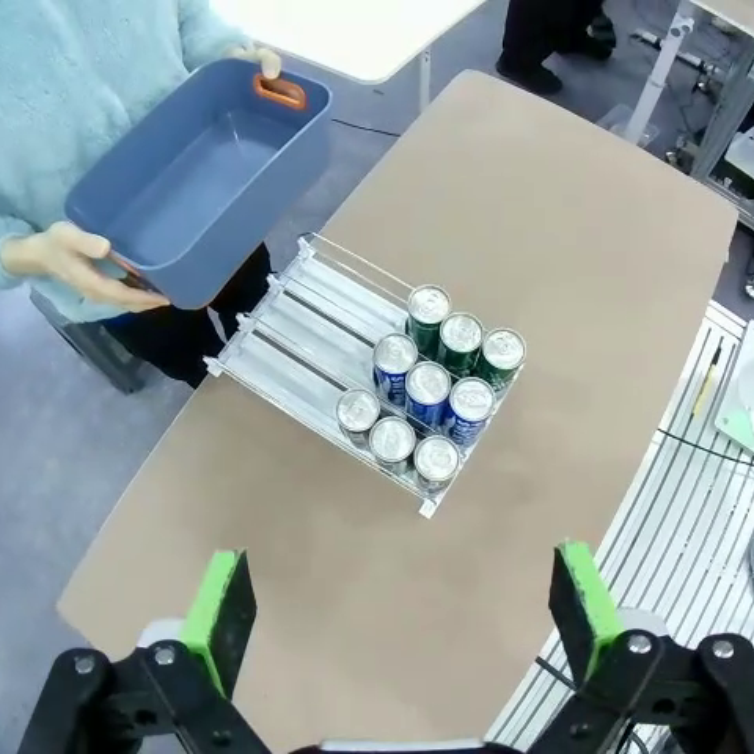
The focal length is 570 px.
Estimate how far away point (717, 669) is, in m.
0.084
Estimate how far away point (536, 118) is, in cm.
94.6
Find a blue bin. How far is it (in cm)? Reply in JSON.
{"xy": [197, 184], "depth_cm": 62.3}
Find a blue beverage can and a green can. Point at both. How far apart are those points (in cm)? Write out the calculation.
Blue beverage can: pixel (472, 399), depth ≈ 62.9 cm
Green can: pixel (461, 333), depth ≈ 65.6 cm
Gap across the image ≈ 7.7 cm
Depth gap = 65.6 − 62.9 = 2.7 cm
Total distance = √(gap across the image² + depth gap²) = √(7.7² + 2.7²) = 8.2 cm
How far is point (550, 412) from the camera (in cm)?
77.3
